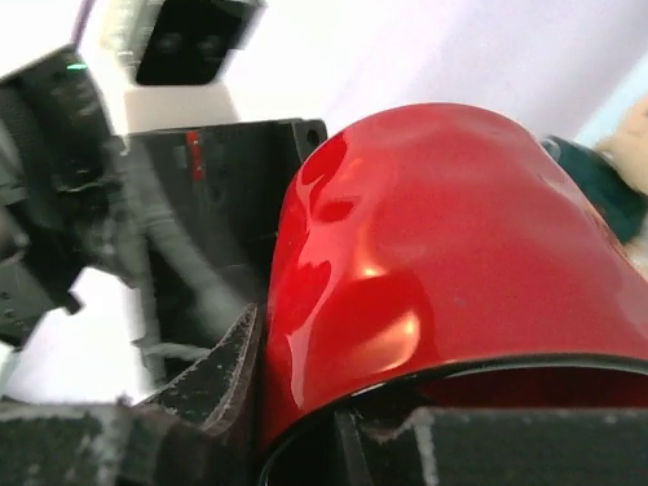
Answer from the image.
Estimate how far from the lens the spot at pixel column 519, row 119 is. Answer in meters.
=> 0.690 m.
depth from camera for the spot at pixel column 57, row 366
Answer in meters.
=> 0.717 m.
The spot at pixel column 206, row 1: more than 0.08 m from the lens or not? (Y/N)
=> Y.
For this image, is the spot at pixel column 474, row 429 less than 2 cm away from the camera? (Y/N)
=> N.
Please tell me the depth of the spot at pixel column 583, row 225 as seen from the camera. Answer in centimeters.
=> 10.0 cm.
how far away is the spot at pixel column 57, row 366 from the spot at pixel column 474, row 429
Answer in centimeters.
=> 81.3 cm.
